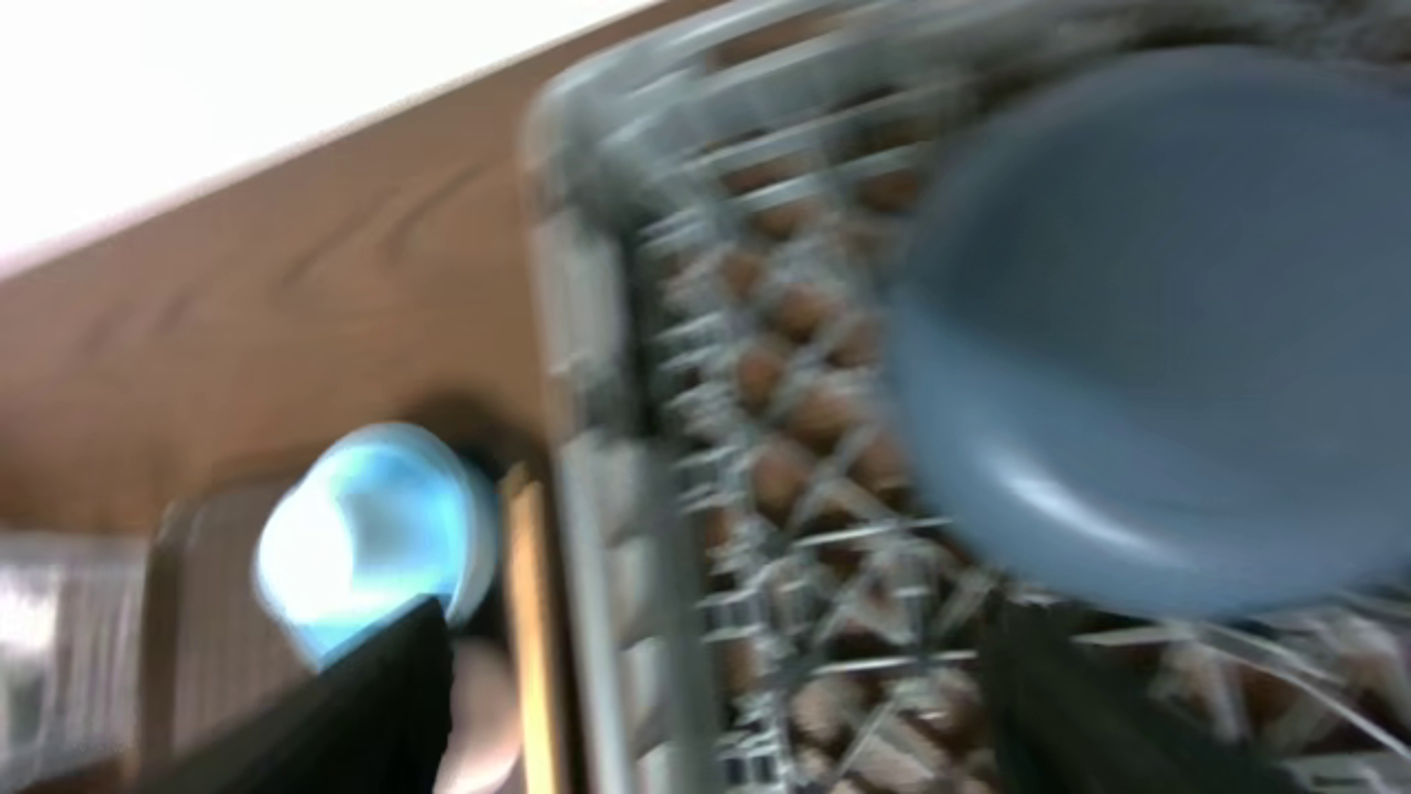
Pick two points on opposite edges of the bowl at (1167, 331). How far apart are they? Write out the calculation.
Actual span ≈ 18.0 cm
Edge pixels: (1148, 56), (1148, 616)
Span in pixels = 616 - 56 = 560 px
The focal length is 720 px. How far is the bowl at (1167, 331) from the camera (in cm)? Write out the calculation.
Distance from the camera = focal length * actual span / span in pixels = 720 * 18.0 / 560 = 23.1 cm
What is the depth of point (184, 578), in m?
0.470
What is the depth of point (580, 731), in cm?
36.4
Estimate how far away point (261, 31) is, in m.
0.394
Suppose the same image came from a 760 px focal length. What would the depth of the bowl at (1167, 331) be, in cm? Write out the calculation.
Distance from the camera = focal length * actual span / span in pixels = 760 * 18.0 / 560 = 24.4 cm
